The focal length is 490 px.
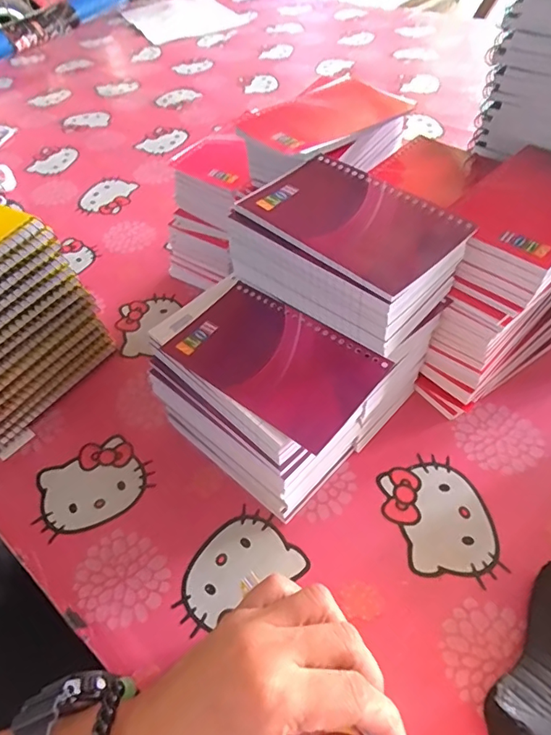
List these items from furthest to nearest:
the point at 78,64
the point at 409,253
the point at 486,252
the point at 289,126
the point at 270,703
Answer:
the point at 78,64 > the point at 289,126 > the point at 486,252 > the point at 409,253 > the point at 270,703

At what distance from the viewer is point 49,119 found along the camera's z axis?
852 millimetres

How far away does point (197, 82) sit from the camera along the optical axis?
0.908m

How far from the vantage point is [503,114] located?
387mm

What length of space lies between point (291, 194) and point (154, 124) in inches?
23.09

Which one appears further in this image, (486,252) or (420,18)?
(420,18)

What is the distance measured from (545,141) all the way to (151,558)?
0.429 metres

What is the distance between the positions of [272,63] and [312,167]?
2.446 ft

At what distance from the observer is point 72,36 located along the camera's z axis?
1.150m

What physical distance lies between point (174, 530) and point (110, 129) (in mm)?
714

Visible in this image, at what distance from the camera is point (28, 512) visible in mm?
375

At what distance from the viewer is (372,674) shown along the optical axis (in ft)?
0.725

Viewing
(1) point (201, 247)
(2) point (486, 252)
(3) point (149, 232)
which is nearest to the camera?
(2) point (486, 252)

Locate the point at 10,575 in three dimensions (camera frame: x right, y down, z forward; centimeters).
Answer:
(-48.0, 37.7, 88.9)

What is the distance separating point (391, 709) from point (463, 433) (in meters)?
0.232

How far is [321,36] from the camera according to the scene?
39.98 inches

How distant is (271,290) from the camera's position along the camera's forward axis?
1.117ft

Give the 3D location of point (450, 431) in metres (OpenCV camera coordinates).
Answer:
(0.141, 0.052, 0.398)

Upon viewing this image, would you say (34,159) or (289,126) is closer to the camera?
(289,126)

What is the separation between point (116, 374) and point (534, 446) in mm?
364

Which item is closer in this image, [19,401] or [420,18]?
[19,401]

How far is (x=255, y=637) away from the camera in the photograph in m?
0.214

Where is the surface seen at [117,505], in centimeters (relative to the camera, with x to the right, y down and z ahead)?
(-12.1, 10.6, 37.7)
